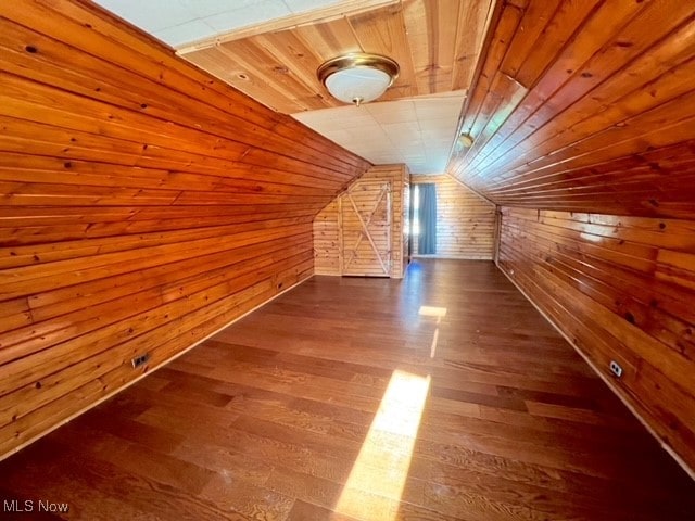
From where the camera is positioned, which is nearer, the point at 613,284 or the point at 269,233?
the point at 613,284

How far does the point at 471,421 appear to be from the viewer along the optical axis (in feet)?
6.13

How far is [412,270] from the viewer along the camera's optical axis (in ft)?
19.9

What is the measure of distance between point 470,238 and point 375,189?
314 centimetres

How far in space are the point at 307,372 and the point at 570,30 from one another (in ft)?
8.12

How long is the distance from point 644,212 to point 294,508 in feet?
8.52

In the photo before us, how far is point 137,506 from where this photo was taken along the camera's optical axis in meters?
1.39

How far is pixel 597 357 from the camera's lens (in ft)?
7.82

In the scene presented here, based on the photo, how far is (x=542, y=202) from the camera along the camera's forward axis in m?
3.26

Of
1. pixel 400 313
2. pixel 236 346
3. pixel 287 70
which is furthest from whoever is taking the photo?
pixel 400 313

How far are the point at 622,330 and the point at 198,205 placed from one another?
3.43m

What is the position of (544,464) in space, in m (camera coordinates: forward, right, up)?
(1.56, 1.05, -1.08)

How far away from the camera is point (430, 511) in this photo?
4.40 feet

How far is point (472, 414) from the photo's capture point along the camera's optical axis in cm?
193

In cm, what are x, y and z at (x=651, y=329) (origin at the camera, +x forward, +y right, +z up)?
(182, 189, -43)

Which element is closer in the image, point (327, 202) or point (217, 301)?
point (217, 301)

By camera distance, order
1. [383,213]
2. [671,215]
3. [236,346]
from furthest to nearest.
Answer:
[383,213]
[236,346]
[671,215]

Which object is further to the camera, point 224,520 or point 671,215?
point 671,215

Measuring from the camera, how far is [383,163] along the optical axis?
15.2 ft

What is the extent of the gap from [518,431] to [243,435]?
1.68 meters

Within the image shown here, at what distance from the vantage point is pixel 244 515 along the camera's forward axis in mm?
1349

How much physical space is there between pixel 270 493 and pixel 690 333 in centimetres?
232

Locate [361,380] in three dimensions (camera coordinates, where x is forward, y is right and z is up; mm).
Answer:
(2332, 108, -955)
